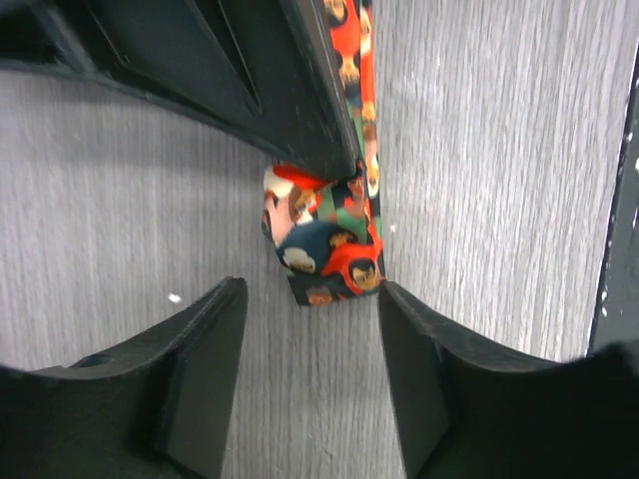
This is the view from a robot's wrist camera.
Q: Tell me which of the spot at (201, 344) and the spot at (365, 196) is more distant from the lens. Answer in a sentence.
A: The spot at (365, 196) is deeper.
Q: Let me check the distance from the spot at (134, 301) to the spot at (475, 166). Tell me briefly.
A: Best guess: 164 mm.
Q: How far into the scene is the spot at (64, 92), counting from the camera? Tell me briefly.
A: About 166 mm.
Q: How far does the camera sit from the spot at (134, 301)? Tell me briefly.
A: Maybe 179 mm.
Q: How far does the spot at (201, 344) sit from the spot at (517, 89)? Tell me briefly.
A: Approximately 157 mm.
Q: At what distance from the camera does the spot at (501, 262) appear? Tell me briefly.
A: Looks like 173 mm.
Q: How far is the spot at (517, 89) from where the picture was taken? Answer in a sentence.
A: The depth is 162 mm.
